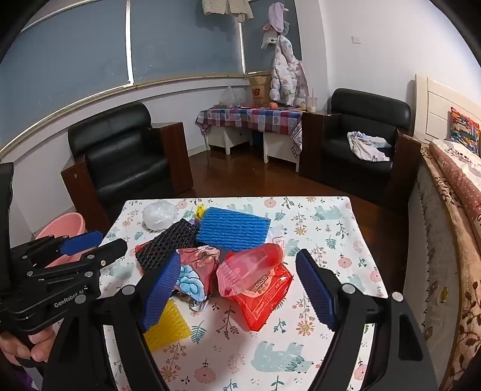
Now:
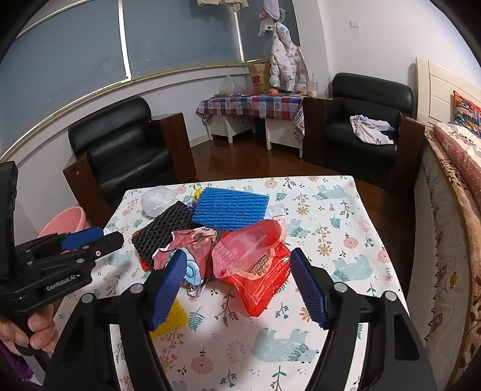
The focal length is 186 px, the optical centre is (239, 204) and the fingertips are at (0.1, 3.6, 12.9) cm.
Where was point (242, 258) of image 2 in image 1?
[244, 277]
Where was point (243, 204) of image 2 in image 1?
[246, 225]
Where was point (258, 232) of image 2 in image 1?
[260, 253]
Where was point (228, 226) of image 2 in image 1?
[231, 246]
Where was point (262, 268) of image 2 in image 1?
[262, 286]
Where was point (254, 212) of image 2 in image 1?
[256, 234]
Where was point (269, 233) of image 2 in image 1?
[270, 254]
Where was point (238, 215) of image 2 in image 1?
[240, 236]
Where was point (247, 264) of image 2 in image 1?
[248, 282]
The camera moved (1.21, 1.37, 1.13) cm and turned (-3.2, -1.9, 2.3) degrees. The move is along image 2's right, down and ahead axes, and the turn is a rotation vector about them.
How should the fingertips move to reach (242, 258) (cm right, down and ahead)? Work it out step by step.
In image 1: (244, 277)
Lens distortion: small
Without the rotation = (244, 277) rotated by (3.2, 1.9, -2.3) degrees = (253, 265)
Shift in x = 253 − 242 = 11 px
Pixels from centre = 253 − 239 = 14 px
Depth = (focal length × move right − pixels from centre × move ahead) / shift = (186 × 1.21 − 14 × 1.13) / 11 = (225.06 − 15.82) / 11 = 209.24 / 11 = 19.0 cm
Right of the camera ≈ 0.3 cm
Down from the camera ≈ 5.7 cm
From the fingertips = (right, down, depth) − fingertips = (0.3, 5.7, 19.0) − (0.1, 3.6, 12.9) = (0.2, 2.1, 6.1) cm
Between the fingers? no
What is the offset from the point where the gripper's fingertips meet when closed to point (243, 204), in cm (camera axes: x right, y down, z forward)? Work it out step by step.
In image 1: (246, 225)
Lens distortion: small
Without the rotation = (246, 225) rotated by (3.2, 1.9, -2.3) degrees = (253, 214)
Shift in x = 253 − 243 = 10 px
Pixels from centre = 253 − 239 = 14 px
Depth = (focal length × move right − pixels from centre × move ahead) / shift = (186 × 1.21 − 14 × 1.13) / 10 = (225.06 − 15.82) / 10 = 209.24 / 10 = 20.9 cm
Right of the camera = (x − centre x) × depth / focal length = (243 − 239) × 20.9 / 186 = 0.4 cm
Down from the camera = (y − centre y) × depth / focal length = (204 − 204) × 20.9 / 186 = 0.0 cm
From the fingertips = (right, down, depth) − fingertips = (0.4, 0.0, 20.9) − (0.1, 3.6, 12.9) = (0.3, -3.6, 8.0) cm
Between the fingers? no
